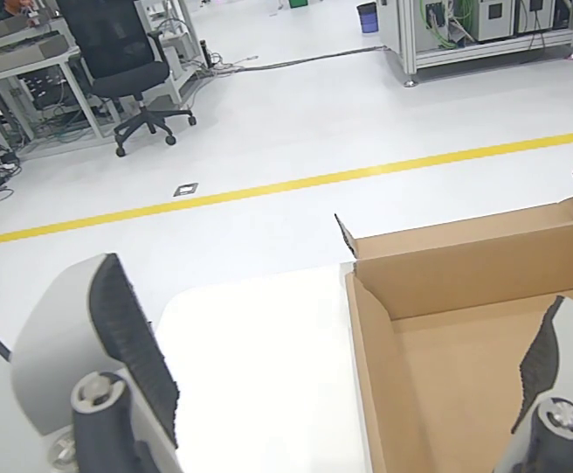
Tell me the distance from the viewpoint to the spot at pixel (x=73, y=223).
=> The depth is 7.9 ft.
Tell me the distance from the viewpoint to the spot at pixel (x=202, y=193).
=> The depth is 7.7 ft.
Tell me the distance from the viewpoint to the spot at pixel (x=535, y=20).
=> The depth is 8.9 ft.
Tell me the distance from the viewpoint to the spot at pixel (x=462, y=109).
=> The depth is 8.0 ft.
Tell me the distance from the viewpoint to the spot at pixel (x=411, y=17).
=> The depth is 8.9 ft.
